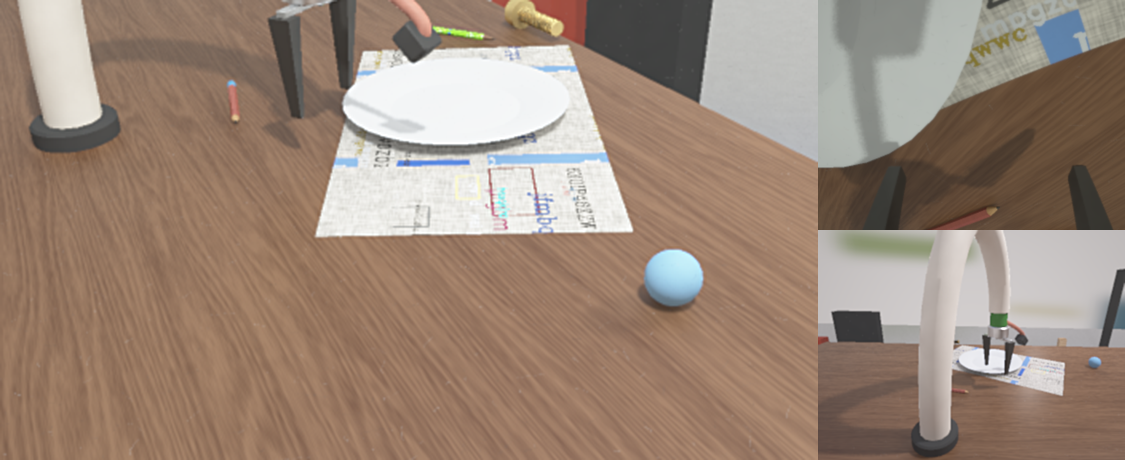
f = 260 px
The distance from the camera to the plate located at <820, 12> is 10.1 centimetres.
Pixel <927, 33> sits 10.1 centimetres from the camera.
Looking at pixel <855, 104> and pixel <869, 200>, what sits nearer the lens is pixel <855, 104>.
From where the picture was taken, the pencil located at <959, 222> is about 23.8 centimetres away.
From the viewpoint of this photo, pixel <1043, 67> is 12.6 centimetres away.
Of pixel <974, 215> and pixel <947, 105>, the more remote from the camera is pixel <974, 215>.
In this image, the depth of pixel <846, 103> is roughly 13.3 centimetres.
